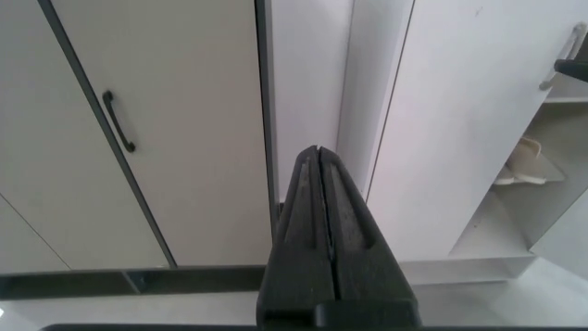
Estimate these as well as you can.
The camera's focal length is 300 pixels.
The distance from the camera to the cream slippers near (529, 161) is 0.693 meters.
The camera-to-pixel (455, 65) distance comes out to 0.429 meters.
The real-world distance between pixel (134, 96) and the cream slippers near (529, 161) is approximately 0.820 meters.
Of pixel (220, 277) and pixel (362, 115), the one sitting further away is pixel (220, 277).
